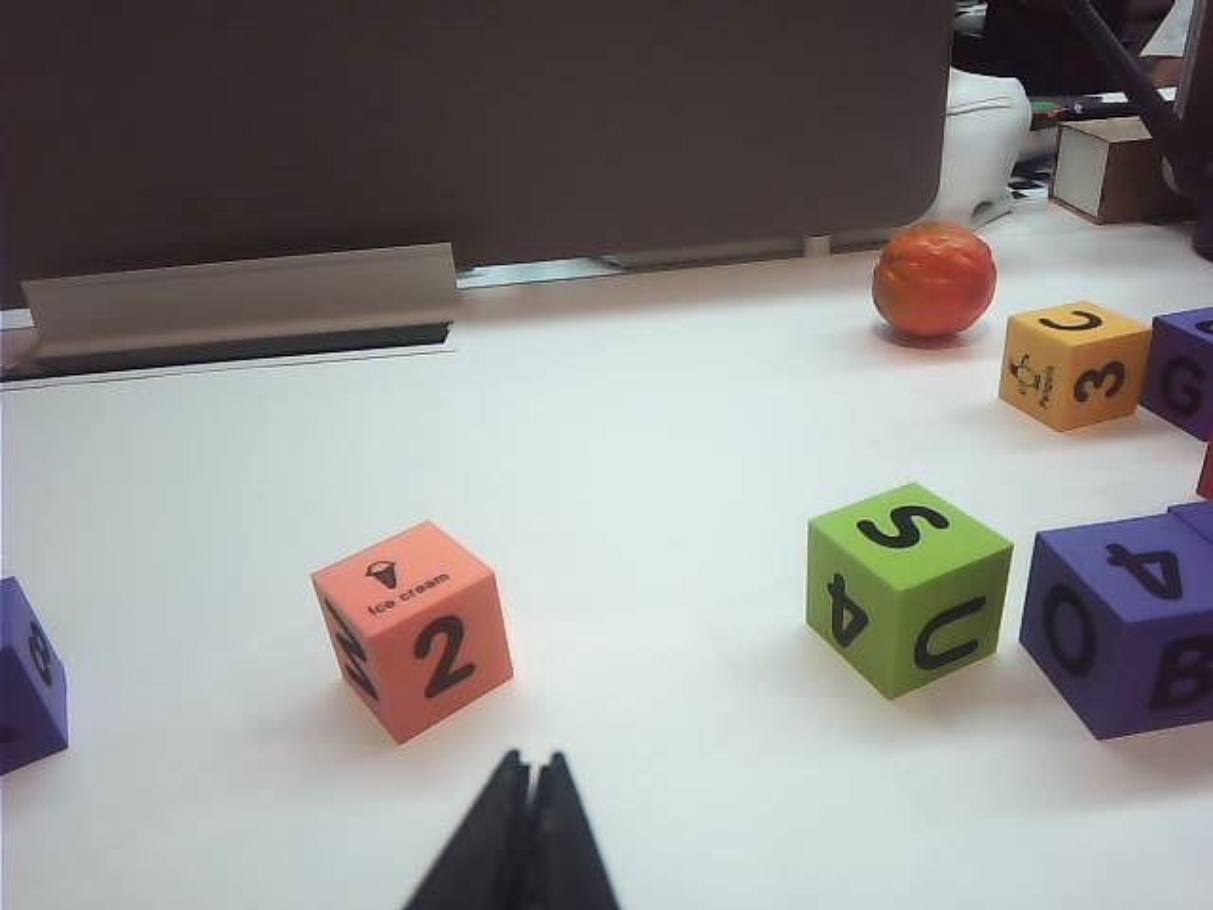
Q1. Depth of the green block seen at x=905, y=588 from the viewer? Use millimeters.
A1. Approximately 287 millimeters.

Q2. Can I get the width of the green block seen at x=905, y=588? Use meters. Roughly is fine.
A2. Probably around 0.08 meters.

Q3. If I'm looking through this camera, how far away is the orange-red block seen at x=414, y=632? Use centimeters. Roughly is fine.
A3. About 30 centimeters.

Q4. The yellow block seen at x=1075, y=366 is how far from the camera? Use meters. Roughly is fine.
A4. 0.45 meters or so.

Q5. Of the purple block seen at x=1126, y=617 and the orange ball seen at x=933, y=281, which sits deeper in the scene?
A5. I'd go with the orange ball.

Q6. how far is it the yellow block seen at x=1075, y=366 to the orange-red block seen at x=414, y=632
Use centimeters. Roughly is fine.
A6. They're about 36 centimeters apart.

